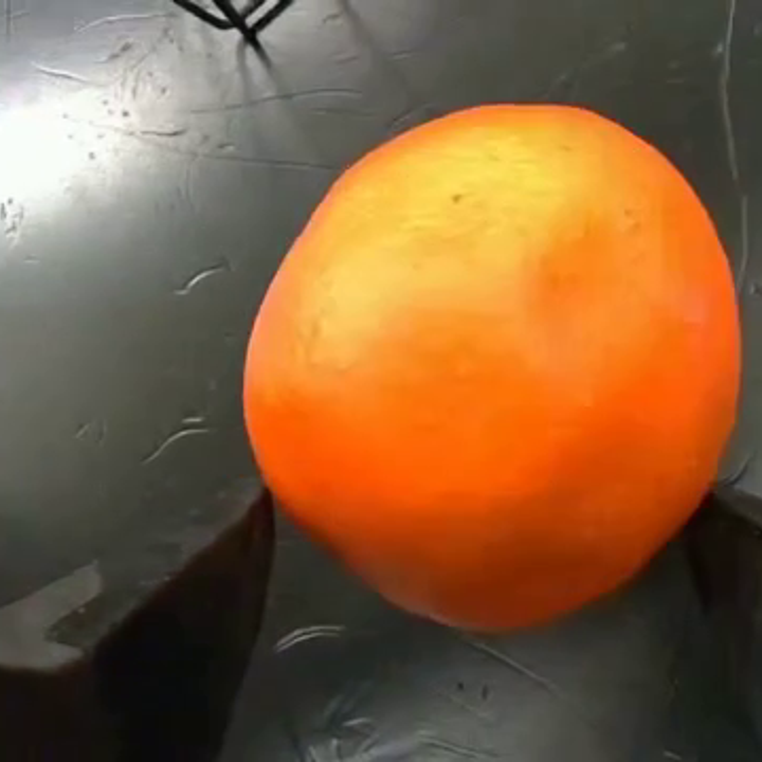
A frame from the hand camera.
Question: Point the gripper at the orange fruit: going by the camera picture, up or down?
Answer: up

